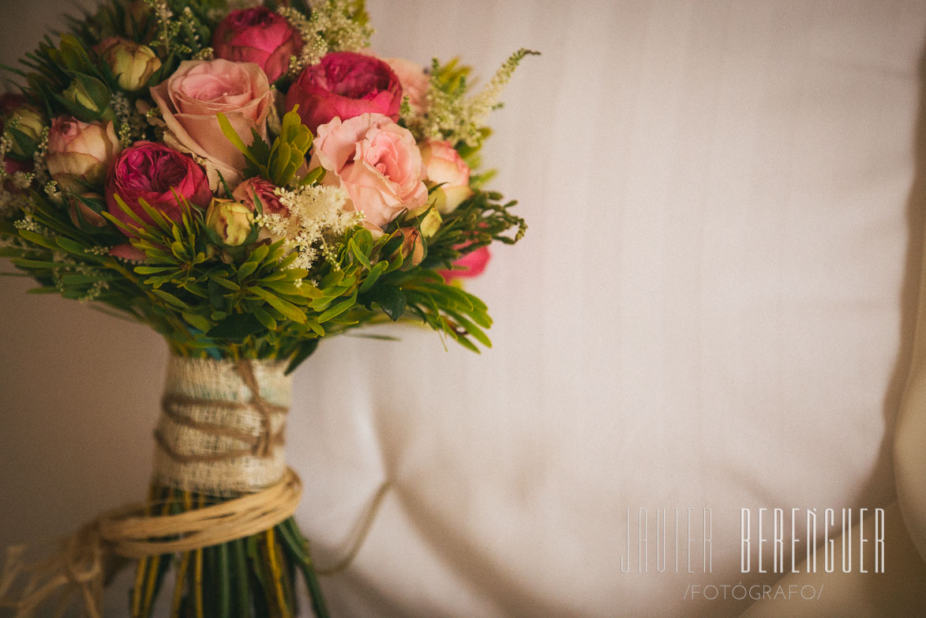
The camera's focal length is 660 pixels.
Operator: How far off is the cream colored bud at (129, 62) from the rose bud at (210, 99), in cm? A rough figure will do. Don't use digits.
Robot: Five centimetres
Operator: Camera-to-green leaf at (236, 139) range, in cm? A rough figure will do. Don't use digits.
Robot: Thirty-one centimetres
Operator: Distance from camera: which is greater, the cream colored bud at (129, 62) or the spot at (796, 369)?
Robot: The spot at (796, 369)
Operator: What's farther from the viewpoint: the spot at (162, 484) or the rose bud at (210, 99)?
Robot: The spot at (162, 484)
